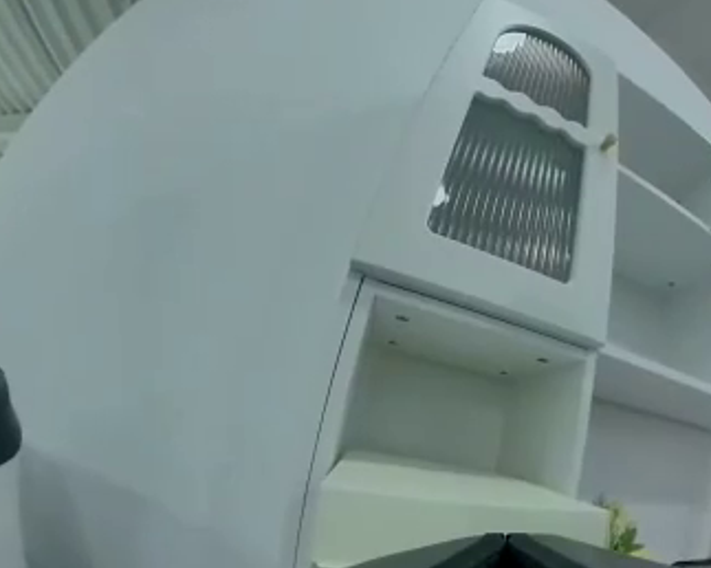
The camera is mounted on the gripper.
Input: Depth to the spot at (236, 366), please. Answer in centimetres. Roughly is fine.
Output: That's 54 cm.
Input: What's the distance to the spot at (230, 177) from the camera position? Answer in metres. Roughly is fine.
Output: 0.68 m.
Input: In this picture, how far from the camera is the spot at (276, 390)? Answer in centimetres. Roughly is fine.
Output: It's about 53 cm away.
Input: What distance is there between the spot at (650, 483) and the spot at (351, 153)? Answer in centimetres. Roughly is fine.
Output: Approximately 94 cm.
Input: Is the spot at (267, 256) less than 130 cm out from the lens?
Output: Yes
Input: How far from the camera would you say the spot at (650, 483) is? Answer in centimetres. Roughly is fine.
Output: 42 cm or so.
